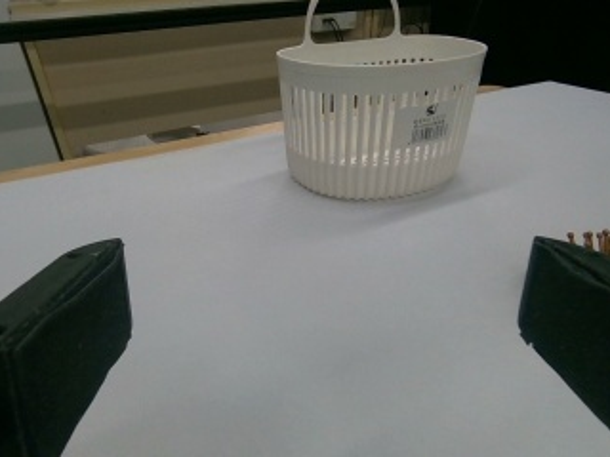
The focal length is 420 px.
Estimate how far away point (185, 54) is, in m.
1.362
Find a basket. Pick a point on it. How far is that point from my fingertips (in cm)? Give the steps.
Where the fingertips would meet: pixel (314, 255), depth ~ 11.4 cm
Basket: pixel (378, 94), depth ~ 27.0 cm
Forward = object depth - fingertip depth = 27.0 - 11.4 = 15.6 cm
Right of the fingertips ~ 5.5 cm
Down from the fingertips ~ -9.5 cm
Total distance = sqrt(forward**2 + right**2 + down**2) = sqrt(15.6**2 + 5.5**2 + (-9.5)**2) = 19.1 cm
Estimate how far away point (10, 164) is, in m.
1.274
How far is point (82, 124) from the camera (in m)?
1.339
